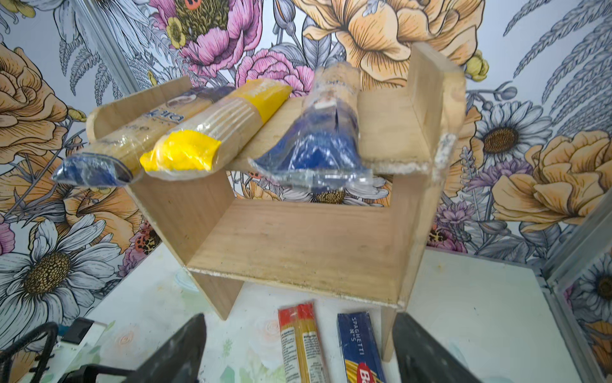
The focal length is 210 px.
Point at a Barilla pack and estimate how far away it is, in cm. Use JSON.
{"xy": [355, 333], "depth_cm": 44.6}
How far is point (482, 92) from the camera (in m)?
0.392
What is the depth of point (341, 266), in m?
0.360
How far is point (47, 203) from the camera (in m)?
0.563
